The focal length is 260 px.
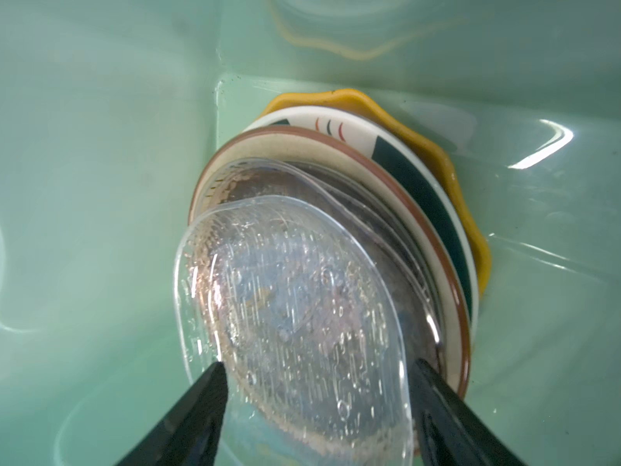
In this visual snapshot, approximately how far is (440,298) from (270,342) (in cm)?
9.1

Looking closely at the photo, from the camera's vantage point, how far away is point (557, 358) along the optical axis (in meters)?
0.132

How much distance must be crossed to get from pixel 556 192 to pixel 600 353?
7.7cm

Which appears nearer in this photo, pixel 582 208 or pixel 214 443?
pixel 214 443

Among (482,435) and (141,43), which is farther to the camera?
(141,43)

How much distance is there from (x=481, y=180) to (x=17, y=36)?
0.762ft

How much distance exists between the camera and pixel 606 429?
5.04 inches

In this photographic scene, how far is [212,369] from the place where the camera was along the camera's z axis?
8.9cm

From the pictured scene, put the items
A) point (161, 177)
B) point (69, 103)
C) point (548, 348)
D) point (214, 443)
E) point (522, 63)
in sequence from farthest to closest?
1. point (161, 177)
2. point (69, 103)
3. point (548, 348)
4. point (522, 63)
5. point (214, 443)

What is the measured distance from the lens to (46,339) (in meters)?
0.195

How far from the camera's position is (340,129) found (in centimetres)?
11.6

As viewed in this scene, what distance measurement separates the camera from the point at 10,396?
181mm

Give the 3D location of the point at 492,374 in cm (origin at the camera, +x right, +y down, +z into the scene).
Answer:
(10.7, 7.8, 15.2)

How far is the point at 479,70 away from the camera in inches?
4.53

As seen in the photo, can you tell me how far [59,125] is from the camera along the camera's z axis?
6.10 inches

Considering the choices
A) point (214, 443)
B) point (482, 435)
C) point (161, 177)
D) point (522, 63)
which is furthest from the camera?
point (161, 177)

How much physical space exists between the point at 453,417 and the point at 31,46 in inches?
8.89

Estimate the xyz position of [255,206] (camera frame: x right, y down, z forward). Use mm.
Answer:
(-26, -12, 127)

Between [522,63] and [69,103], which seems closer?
[522,63]

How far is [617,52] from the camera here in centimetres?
9.0

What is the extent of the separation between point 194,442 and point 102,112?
186 mm

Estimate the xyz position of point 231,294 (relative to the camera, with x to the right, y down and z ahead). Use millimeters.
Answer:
(-45, 33, 152)

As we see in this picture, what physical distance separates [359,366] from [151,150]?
201 mm
